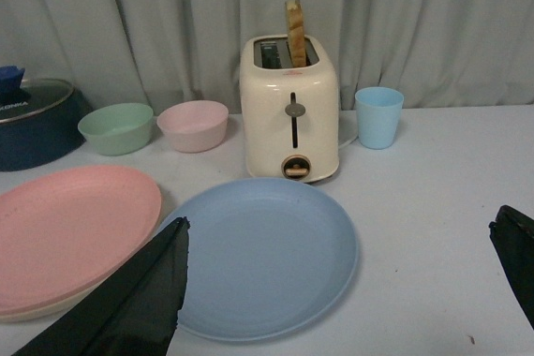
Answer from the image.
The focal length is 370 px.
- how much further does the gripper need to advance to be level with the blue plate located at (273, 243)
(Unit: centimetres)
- About 24.0 cm.
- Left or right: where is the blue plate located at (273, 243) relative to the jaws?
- Left.
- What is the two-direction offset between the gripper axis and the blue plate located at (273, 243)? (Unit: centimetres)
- 3.5 cm left and 25.9 cm down.
